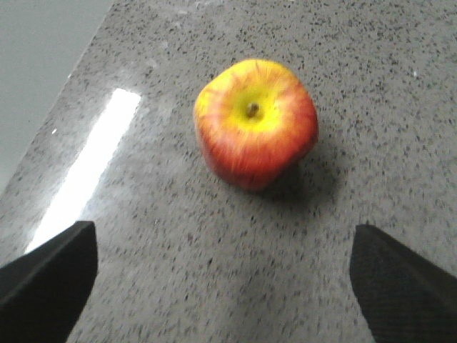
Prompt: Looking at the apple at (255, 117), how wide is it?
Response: 6.4 cm

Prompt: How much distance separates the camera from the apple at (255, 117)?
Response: 18.1 cm

